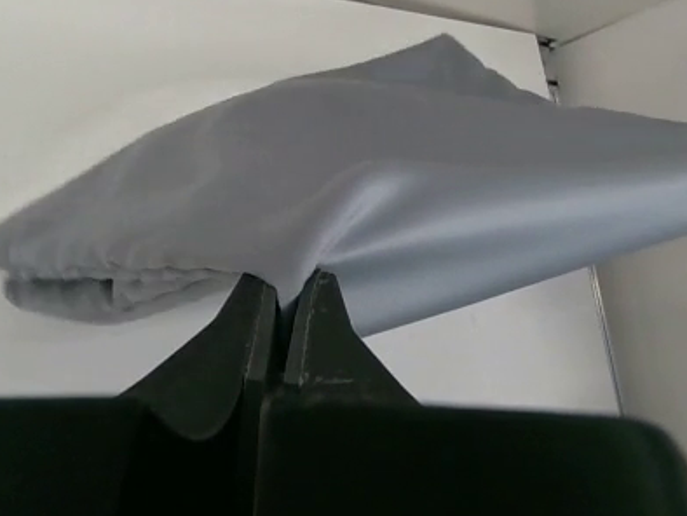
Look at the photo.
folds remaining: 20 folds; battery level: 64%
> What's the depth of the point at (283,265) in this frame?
Around 14.0 cm.
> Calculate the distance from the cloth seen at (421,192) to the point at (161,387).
Around 12.1 cm.
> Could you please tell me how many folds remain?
20 folds
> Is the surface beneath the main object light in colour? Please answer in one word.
Yes
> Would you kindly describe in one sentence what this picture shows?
A dark two-fingered gripper is pinching a piece of grey fabric above a white surface.
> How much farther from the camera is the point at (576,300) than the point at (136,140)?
Around 33.4 cm.
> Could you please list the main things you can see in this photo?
Grey cloth, dark gripper, white surface
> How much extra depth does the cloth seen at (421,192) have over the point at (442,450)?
Around 15.7 cm.
